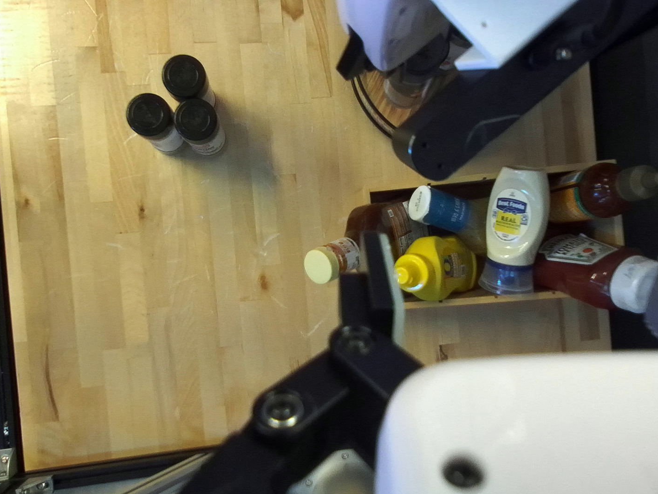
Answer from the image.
### If the mayonnaise bottle near [519, 195] is the target, which direction of camera turn would worsen the aim, right or left?
Left

### If the camera pans right, does the mayonnaise bottle near [519, 195] leave the frame earlier or later than whatever is at the centre right now?
Later

